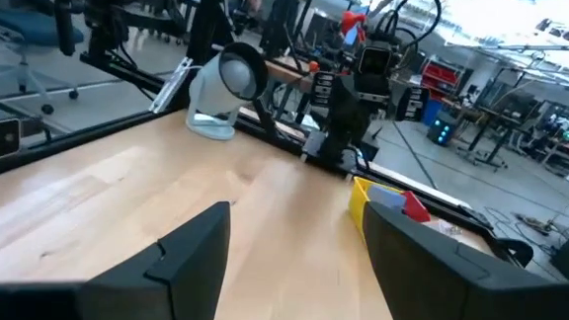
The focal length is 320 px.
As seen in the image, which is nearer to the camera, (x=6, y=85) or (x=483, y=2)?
(x=6, y=85)

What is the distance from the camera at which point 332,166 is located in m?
0.694

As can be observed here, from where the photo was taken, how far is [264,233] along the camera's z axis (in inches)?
16.30

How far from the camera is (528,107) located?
4793 mm

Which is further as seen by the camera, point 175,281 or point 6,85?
point 6,85

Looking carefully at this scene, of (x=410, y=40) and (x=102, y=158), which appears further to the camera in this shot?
(x=410, y=40)

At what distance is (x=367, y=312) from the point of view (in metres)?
0.356

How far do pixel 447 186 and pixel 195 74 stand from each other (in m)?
3.869

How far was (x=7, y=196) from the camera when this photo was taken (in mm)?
309

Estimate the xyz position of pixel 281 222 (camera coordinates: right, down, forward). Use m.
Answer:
(-0.005, 0.089, 0.453)

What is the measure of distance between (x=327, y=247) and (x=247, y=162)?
0.228m

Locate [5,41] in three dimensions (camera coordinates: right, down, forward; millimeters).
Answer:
(-1774, -750, 1942)

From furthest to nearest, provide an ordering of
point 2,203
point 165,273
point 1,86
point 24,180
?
1. point 1,86
2. point 24,180
3. point 2,203
4. point 165,273

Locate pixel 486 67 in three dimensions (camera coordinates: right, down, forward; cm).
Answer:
(297.4, -136.1, 480.9)

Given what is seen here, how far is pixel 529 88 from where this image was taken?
15.462 ft

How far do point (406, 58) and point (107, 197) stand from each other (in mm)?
490

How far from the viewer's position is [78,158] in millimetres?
410

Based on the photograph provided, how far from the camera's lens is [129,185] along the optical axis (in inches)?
15.73

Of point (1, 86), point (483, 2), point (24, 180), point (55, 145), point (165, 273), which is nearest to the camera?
point (165, 273)

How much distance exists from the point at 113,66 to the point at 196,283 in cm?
81.1

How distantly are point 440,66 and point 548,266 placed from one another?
124.48 inches

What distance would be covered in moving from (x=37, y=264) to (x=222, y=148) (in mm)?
374

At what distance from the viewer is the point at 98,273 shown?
272 millimetres
